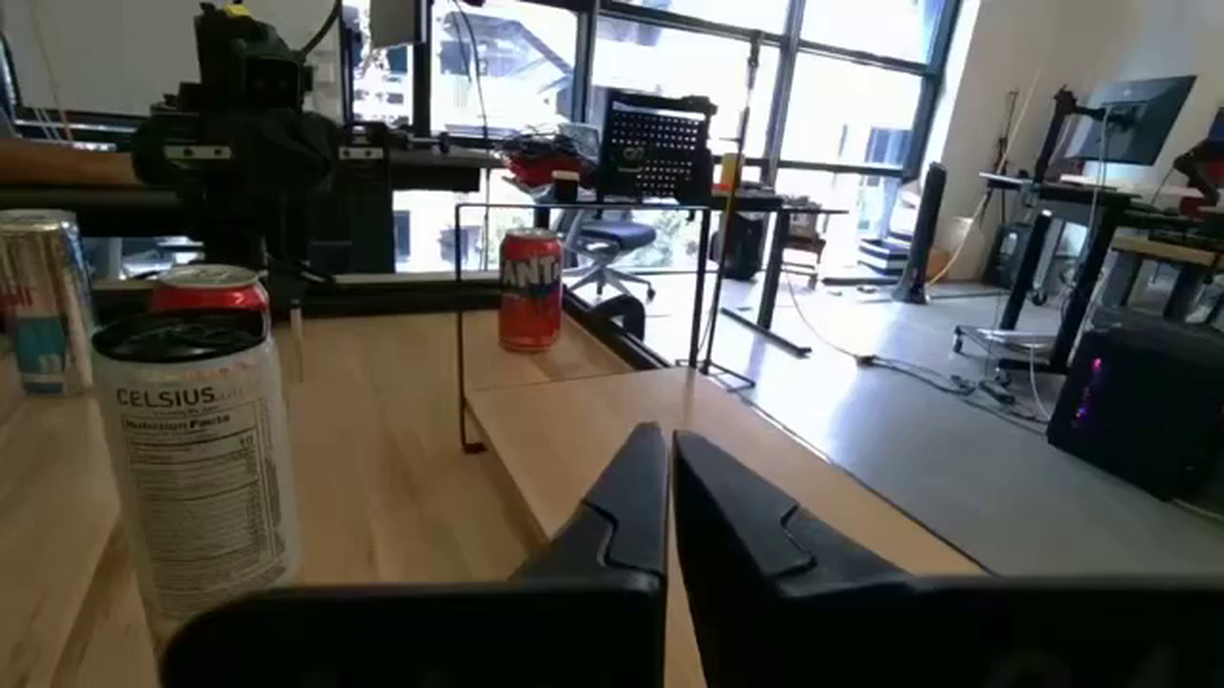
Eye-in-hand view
Could you estimate how far the red-sided can located at (x=528, y=322) is from the camera (centimetres)?
63.7 cm
To grasp the red-sided can located at (x=528, y=322), what opening width is needed (centimetres)?
6.0 cm
